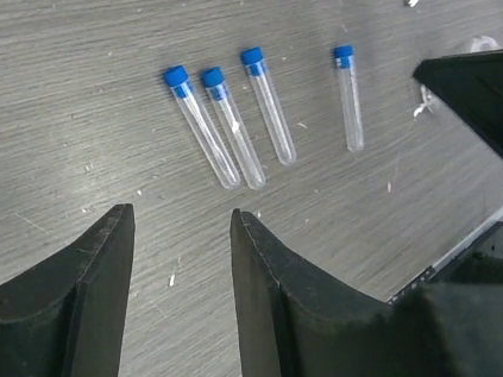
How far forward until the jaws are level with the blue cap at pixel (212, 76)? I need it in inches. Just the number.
5.4

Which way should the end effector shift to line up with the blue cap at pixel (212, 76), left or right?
right

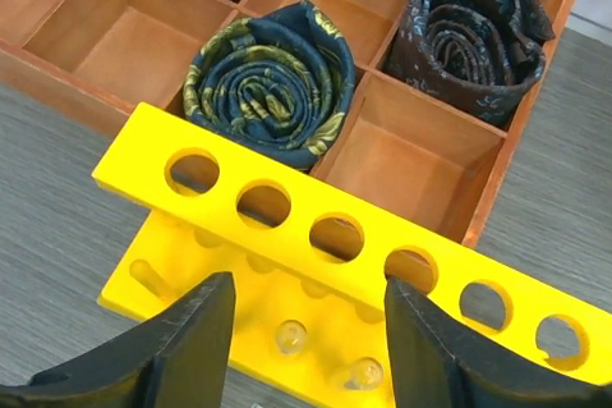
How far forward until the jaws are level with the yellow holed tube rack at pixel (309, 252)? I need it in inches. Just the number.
1.3

